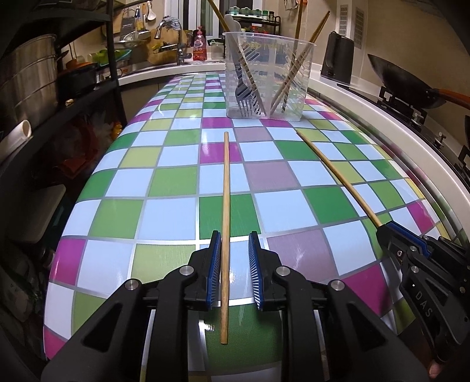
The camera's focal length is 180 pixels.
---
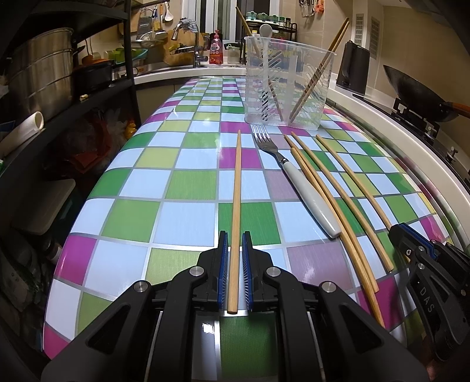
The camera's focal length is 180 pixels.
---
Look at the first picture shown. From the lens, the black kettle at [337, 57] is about 53.0 centimeters away.
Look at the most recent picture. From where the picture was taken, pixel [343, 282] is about 10.3 centimeters away.
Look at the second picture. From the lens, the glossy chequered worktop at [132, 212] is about 14.2 centimeters away.
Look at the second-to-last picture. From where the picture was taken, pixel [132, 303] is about 5.2 centimeters away.
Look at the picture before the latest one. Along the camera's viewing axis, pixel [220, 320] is 8.9 centimeters out.
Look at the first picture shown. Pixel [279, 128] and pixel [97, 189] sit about 27.0 centimeters from each other.
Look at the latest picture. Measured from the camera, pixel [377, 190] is 18.1 centimeters away.
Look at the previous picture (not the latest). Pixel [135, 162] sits 19.3 centimeters from the camera.
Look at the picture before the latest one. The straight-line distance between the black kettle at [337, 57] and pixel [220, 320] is 91.9 centimeters.
